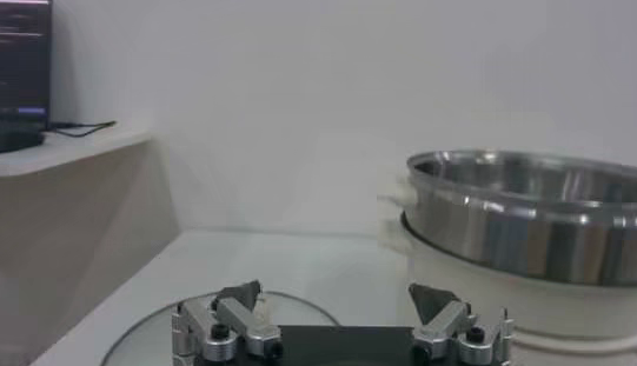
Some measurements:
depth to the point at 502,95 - 71.8 centimeters.
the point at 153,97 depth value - 77.7 centimeters.
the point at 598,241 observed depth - 32.0 centimeters.
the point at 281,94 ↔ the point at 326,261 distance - 32.9 centimeters.
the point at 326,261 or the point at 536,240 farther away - The point at 326,261.
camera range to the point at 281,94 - 75.4 centimeters.
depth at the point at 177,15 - 73.8 centimeters.
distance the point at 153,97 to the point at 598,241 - 76.0 centimeters.
